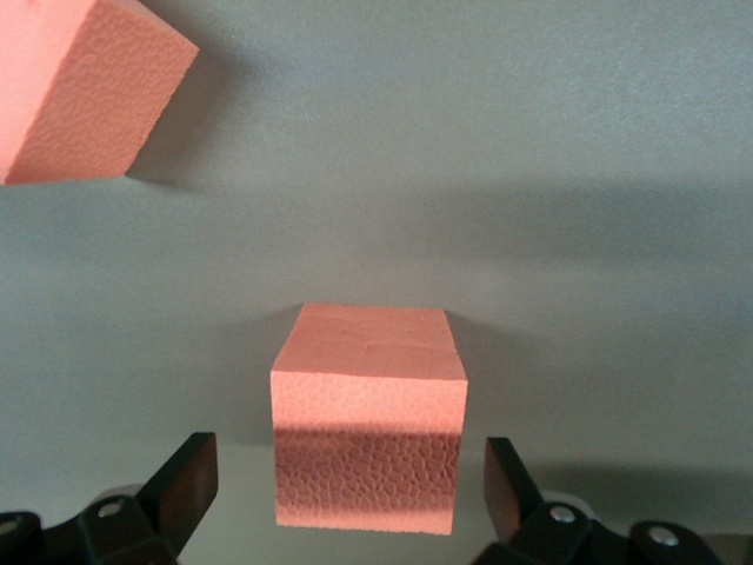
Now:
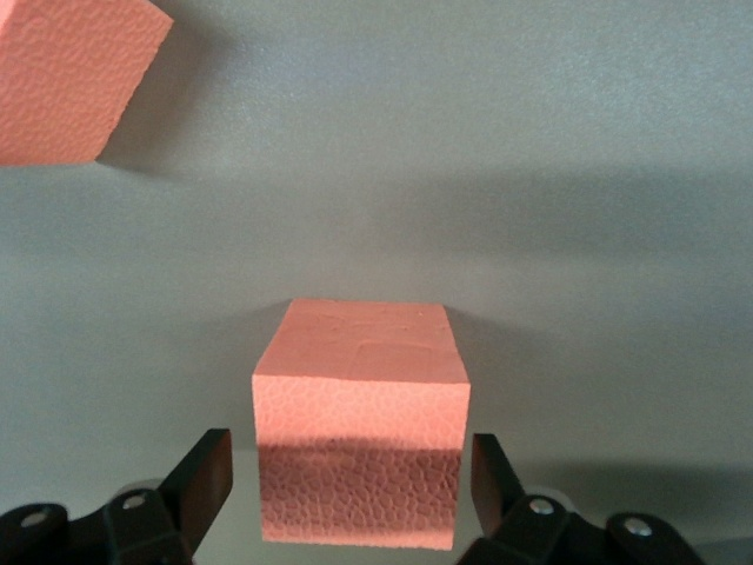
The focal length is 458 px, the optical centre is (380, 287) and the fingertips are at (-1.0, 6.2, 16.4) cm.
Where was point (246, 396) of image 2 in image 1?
[259, 393]
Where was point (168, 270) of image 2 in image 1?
[189, 275]
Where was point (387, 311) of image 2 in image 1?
[392, 315]
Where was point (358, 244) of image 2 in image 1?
[365, 253]
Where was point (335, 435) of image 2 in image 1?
[344, 426]
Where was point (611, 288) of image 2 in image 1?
[600, 295]
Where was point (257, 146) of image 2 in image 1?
[273, 162]
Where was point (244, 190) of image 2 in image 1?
[260, 202]
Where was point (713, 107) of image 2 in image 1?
[692, 129]
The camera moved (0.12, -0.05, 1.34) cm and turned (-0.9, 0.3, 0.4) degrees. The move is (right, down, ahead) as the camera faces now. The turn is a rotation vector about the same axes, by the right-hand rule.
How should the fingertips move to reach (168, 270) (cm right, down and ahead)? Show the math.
In image 1: (189, 275)
Lens distortion: small
Without the rotation = (189, 275) rotated by (0.9, -0.3, -0.4) degrees = (186, 269)
Disparity in x = 186 − 168 = 18 px
Pixels from centre = 186 − 380 = -194 px
Depth = (focal length × move right − pixels from centre × move ahead) ÷ disparity = (458 × 0.12 − (-194) × 1.34) ÷ 18 = (54.96 − (-259.96)) ÷ 18 = 314.92 ÷ 18 = 17.5 cm
Right of the camera = (x − centre x) × depth ÷ focal length = (168 − 380) × 17.5 ÷ 458 = -8.1 cm
Down from the camera = (y − centre y) × depth ÷ focal length = (270 − 287) × 17.5 ÷ 458 = -0.6 cm
Offset = (right, down, depth) − fingertips = (-8.1, -0.6, 17.5) − (-1.0, 6.2, 16.4) = (-7.1, -6.8, 1.1) cm
Between the fingers? no
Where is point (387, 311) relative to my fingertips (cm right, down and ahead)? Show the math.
In image 1: (392, 315)
Lens distortion: small
Without the rotation = (392, 315) rotated by (0.9, -0.3, -0.4) degrees = (390, 308)
Disparity in x = 390 − 387 = 3 px, too small to triangulate
Estimated depth ≈ 17.1 cm
Right of the camera = (x − centre x) × depth ÷ focal length = (387 − 380) × 17.1 ÷ 458 = 0.3 cm
Down from the camera = (y − centre y) × depth ÷ focal length = (311 − 287) × 17.1 ÷ 458 = 0.9 cm
Offset = (right, down, depth) − fingertips = (0.3, 0.9, 17.1) − (-1.0, 6.2, 16.4) = (1.3, -5.3, 0.7) cm
Between the fingers? no
